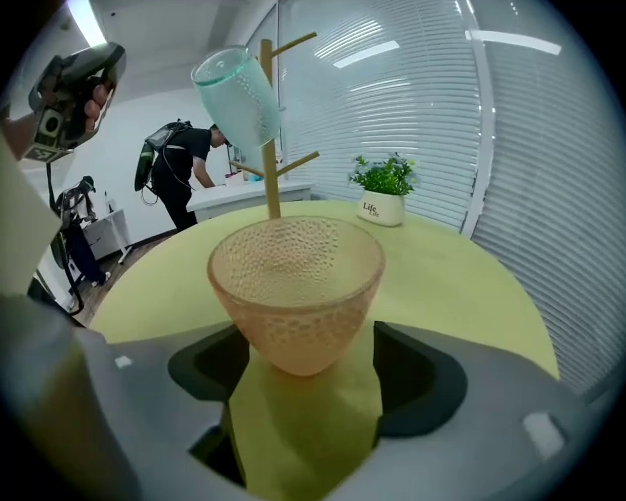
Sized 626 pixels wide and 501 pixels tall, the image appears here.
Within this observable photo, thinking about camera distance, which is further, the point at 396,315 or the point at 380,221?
the point at 380,221

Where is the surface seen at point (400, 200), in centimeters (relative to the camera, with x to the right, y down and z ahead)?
(21.4, -12.2, 33.1)

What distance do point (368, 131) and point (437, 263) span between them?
574 mm

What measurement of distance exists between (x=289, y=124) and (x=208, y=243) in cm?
97.3

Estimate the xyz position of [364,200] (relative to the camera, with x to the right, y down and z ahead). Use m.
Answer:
(0.136, -0.132, 0.376)

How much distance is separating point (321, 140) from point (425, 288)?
82.5cm

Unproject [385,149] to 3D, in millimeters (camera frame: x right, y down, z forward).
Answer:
(277, -383, 480)

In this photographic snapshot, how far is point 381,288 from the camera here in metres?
0.176

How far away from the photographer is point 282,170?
208 mm

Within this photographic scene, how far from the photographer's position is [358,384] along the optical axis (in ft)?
0.284

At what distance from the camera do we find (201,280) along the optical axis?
18.7cm

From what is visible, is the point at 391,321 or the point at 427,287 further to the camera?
the point at 427,287

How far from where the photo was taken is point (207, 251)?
260mm

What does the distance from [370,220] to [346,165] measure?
42.1 cm

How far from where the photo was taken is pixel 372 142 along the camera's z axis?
1.660 feet

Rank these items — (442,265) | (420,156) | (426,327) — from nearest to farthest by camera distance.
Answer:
(426,327) → (442,265) → (420,156)

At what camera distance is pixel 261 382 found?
0.288ft

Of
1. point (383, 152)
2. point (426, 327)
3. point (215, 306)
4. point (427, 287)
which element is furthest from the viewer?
point (383, 152)

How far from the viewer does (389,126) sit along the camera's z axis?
0.427 metres

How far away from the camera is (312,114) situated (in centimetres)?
65.5

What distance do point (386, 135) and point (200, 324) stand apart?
0.720 metres

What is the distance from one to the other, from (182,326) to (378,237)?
0.350 meters

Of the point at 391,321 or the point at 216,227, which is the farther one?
the point at 216,227
